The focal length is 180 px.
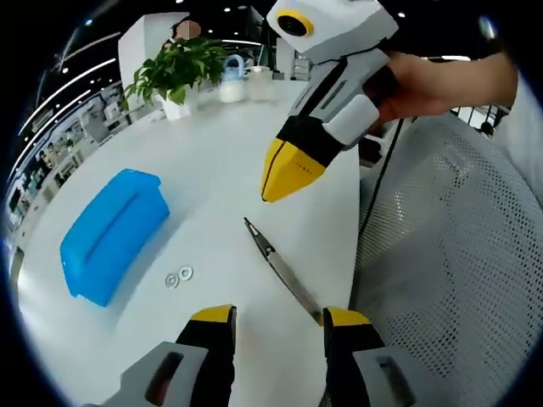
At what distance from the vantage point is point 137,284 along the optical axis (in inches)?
5.45

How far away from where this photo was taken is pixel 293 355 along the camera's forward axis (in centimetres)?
11.1

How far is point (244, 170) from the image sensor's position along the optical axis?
259mm

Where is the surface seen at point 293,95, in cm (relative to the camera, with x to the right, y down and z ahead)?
(5.4, -55.4, 65.3)

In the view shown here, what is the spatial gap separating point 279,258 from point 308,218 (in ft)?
0.197

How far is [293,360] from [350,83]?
0.193 meters

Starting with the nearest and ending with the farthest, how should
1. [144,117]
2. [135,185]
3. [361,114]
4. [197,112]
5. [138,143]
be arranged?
[361,114] → [135,185] → [138,143] → [197,112] → [144,117]

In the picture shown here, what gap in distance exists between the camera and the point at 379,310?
0.133m

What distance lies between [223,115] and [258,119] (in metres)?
0.133

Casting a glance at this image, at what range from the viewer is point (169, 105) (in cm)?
46.2

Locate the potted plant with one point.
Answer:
[178, 67]

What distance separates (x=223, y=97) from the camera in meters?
0.552

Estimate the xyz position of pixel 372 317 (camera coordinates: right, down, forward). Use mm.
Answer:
(84, 91, 135)

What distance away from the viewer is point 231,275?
15.6 cm

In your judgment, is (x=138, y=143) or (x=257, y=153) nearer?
(x=257, y=153)

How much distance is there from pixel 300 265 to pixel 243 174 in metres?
0.160

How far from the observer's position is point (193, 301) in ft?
0.447

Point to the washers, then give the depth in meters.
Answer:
[178, 275], 0.151 meters

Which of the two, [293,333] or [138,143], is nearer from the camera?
[293,333]
